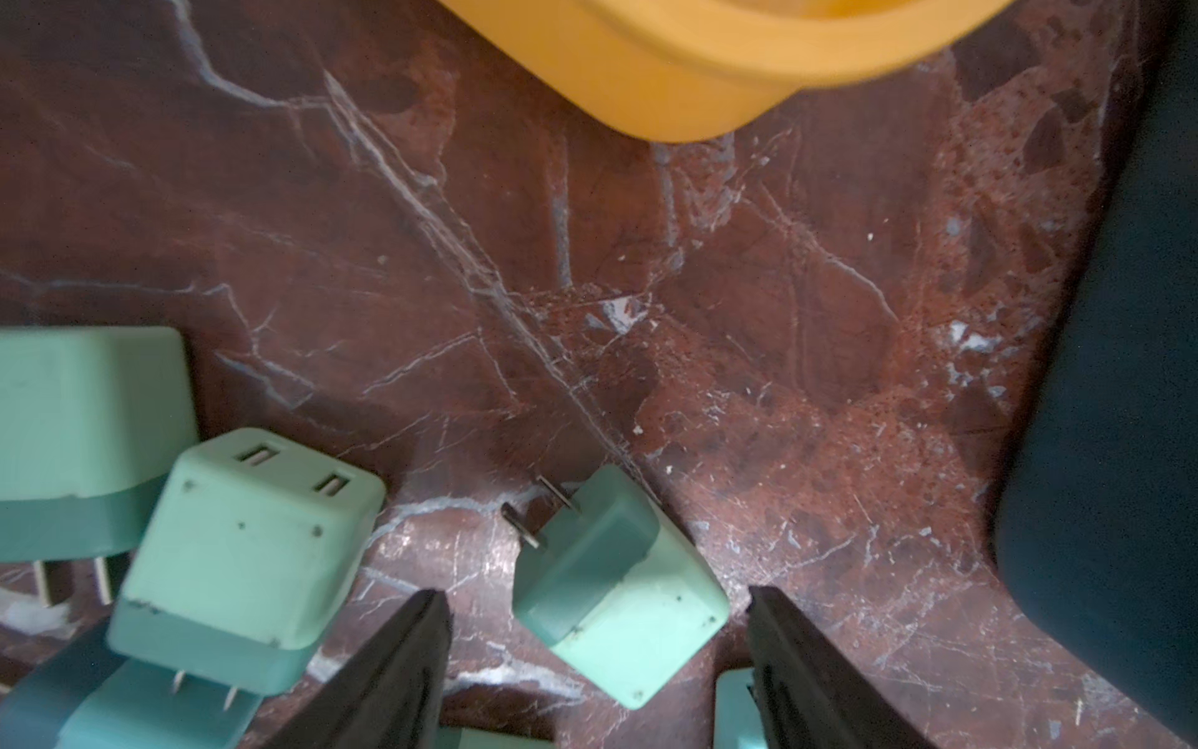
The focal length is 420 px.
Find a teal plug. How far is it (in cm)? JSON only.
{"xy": [97, 427], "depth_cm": 8.7}
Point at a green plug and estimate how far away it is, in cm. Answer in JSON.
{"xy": [618, 594], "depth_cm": 10.4}
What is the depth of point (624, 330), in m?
0.121
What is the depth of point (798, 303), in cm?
12.6
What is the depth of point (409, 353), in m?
0.115
